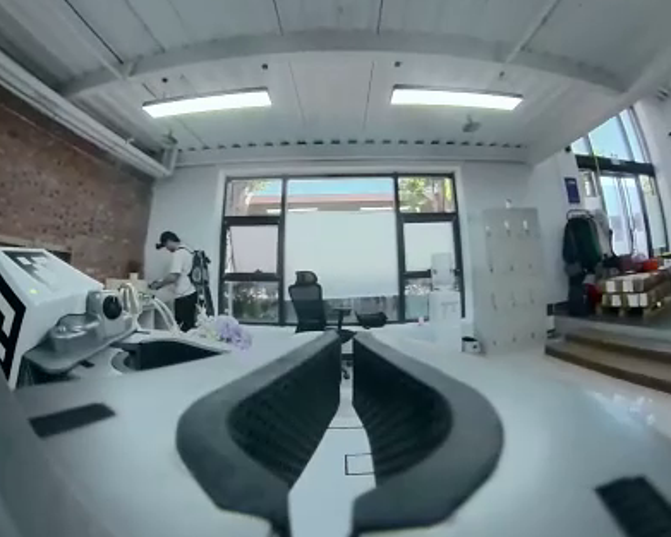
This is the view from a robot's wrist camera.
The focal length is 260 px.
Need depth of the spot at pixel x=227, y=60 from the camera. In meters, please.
1.424 meters

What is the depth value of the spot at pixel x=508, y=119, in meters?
2.383 meters

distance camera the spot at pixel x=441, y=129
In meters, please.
2.769 meters

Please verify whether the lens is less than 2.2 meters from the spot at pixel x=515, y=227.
no

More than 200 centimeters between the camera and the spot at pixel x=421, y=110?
yes

